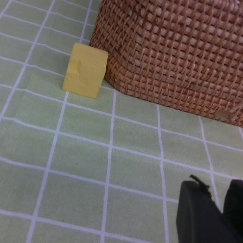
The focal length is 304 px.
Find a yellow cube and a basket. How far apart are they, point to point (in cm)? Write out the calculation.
Yellow cube: pixel (84, 70), depth ≈ 27.1 cm
Basket: pixel (198, 57), depth ≈ 27.2 cm
Gap in the image plane ≈ 10.2 cm
Depth gap = 27.2 − 27.1 = 0.1 cm
Distance = √(gap in the image plane² + depth gap²) = √(10.2² + 0.1²) = 10.2 cm
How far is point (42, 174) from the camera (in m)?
0.221
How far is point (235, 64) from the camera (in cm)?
27.3
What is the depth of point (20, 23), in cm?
34.4
